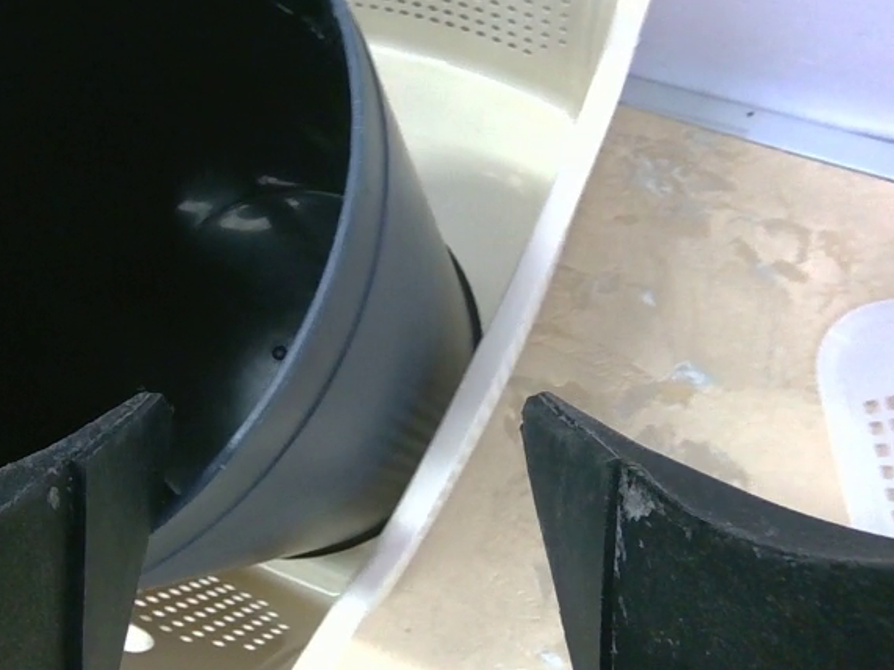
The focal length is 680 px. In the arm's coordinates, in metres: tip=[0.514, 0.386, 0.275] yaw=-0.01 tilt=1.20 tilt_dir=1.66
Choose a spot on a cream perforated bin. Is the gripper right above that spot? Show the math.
Cream perforated bin: pixel (498, 27)
Going straight down, the gripper lands at: (459, 486)
Error right in the picture ≈ 0.041 m
Error up in the picture ≈ 0.247 m
Picture right, in the arm's axes = (cos(yaw), sin(yaw)) = (cos(-0.01), sin(-0.01)) = (1.000, -0.010)
Picture up, in the arm's axes = (-sin(yaw), cos(yaw)) = (0.010, 1.000)
Move = error right × picture right + error up × picture up = 0.041 × (1.000, -0.010) + 0.247 × (0.010, 1.000) = (0.043, 0.247) m
Target = tip + move = (0.514, 0.386) + (0.043, 0.247) = (0.557, 0.633) m
Distance to move = √(0.043² + 0.247²) = 0.251 m
Lined up (within 0.02 m)? 0.251 ≥ 0.02, so no
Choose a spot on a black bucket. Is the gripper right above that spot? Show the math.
Black bucket: pixel (50, 201)
Going straight down, the gripper lands at: (459, 486)
Error right in the picture ≈ -0.157 m
Error up in the picture ≈ 0.114 m
Picture right, in the arm's axes = (cos(yaw), sin(yaw)) = (cos(-0.01), sin(-0.01)) = (1.000, -0.010)
Picture up, in the arm's axes = (-sin(yaw), cos(yaw)) = (0.010, 1.000)
Move = error right × picture right + error up × picture up = -0.157 × (1.000, -0.010) + 0.114 × (0.010, 1.000) = (-0.156, 0.116) m
Target = tip + move = (0.514, 0.386) + (-0.156, 0.116) = (0.358, 0.502) m
Distance to move = √((-0.156)² + 0.116²) = 0.194 m
Lined up (within 0.02 m)? 0.194 ≥ 0.02, so no
